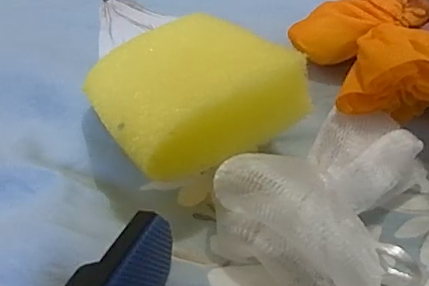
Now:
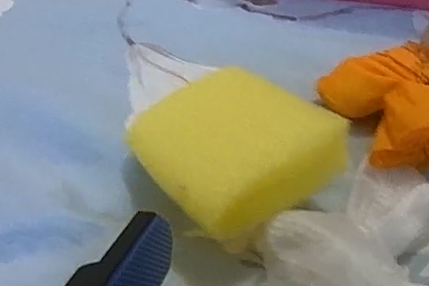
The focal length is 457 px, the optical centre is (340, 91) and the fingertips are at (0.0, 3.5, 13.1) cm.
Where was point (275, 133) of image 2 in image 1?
[226, 70]
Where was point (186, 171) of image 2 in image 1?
[127, 109]
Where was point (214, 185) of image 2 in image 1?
[152, 121]
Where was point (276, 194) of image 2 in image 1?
[224, 134]
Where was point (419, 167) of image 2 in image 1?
[395, 114]
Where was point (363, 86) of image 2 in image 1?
[339, 30]
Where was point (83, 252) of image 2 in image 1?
[40, 204]
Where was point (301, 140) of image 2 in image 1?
[253, 76]
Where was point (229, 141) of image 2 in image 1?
[177, 78]
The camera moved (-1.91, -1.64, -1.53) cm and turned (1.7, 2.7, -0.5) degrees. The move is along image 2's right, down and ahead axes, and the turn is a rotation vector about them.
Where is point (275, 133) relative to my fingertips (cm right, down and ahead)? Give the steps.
In image 1: (226, 70)
Lens distortion: small
Corrected for the turn = (226, 70) rotated by (-1.7, -2.7, 0.5) degrees = (203, 82)
Shift in x = 203 − 275 = -72 px
Pixels from centre = 203 − 340 = -137 px
Depth = (focal length × move right − pixels from centre × move ahead) / shift = (457 × (-1.91) − (-137) × (-1.53)) / (-72) = (-872.87 − 209.61) / (-72) = -1082.48 / (-72) = 15.0 cm
Right of the camera = (x − centre x) × depth / focal length = (275 − 340) × 15.0 / 457 = -2.1 cm
Down from the camera = (y − centre y) × depth / focal length = (133 − 91) × 15.0 / 457 = 1.4 cm
Offset = (right, down, depth) − fingertips = (-2.1, 1.4, 15.0) − (0.0, 3.5, 13.1) = (-2.1, -2.1, 1.9) cm
Would the fingertips close on that exact spot? no
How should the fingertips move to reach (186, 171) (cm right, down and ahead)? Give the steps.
In image 1: (127, 109)
Lens distortion: too large to triangulate
Depth by eye ≈ 13.4 cm
Right of the camera ≈ -4.8 cm
Down from the camera ≈ 2.5 cm
Offset = (right, down, depth) − fingertips = (-4.8, 2.5, 13.4) − (0.0, 3.5, 13.1) = (-4.8, -1.0, 0.3) cm
Would the fingertips close on that exact spot? maybe
